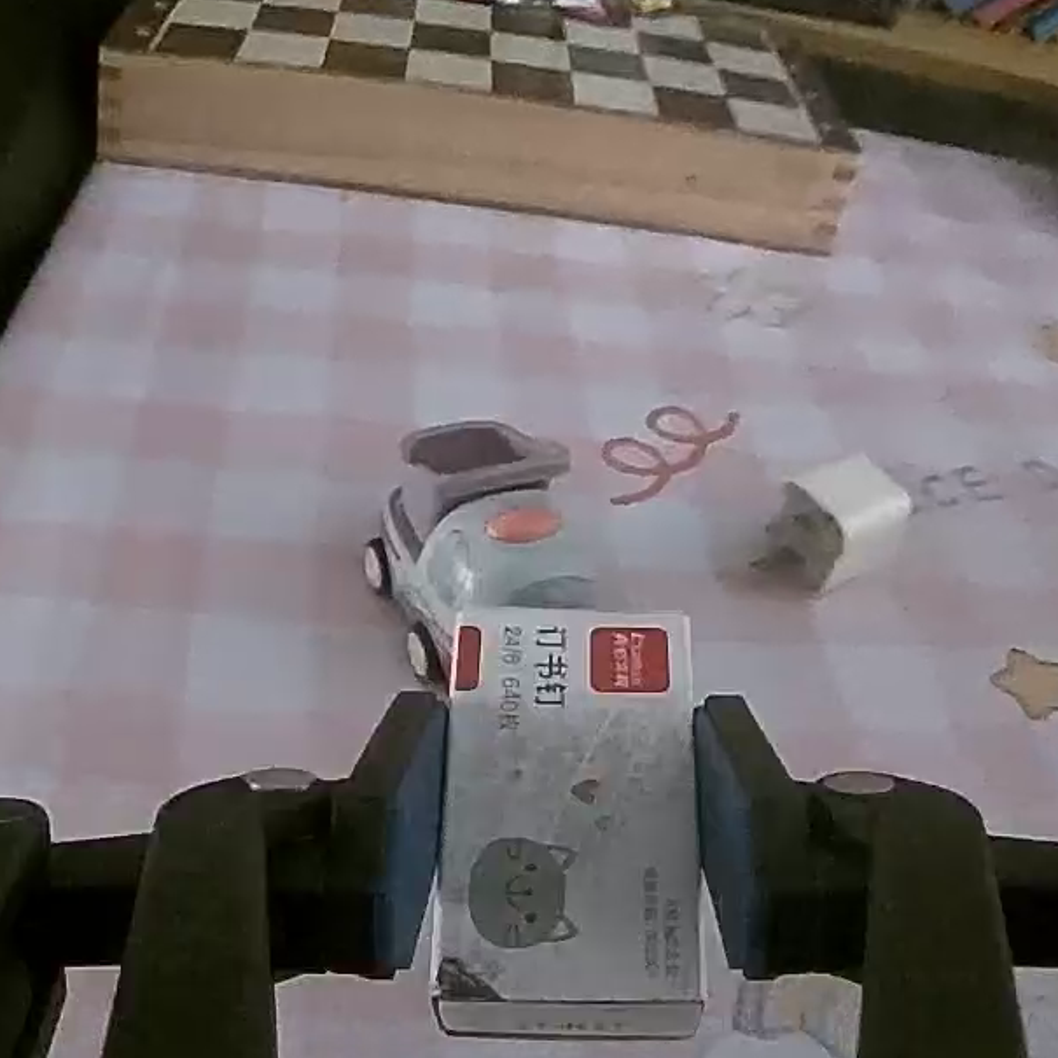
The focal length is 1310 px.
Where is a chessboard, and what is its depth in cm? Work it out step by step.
Pixel: (324, 70)
Endpoints: (107, 41), (852, 138)
Apparent size = √((852 − 107)² + (138 − 41)²) = 751 px
Physical size ≈ 28.5 cm
Depth = focal length × physical size / apparent size = 1310 × 28.5 / 751 = 49.7 cm
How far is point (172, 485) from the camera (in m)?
0.338
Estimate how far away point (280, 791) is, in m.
0.104
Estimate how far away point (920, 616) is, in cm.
35.0
